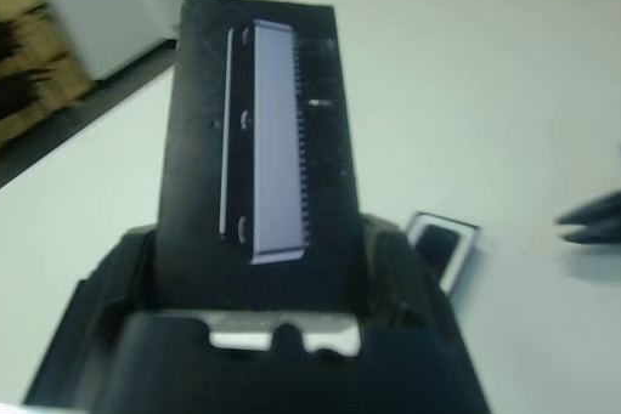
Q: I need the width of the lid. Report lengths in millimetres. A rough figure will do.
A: about 54 millimetres
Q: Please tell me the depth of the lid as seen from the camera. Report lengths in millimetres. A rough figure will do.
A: about 105 millimetres
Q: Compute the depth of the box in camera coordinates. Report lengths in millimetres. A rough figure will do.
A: about 268 millimetres
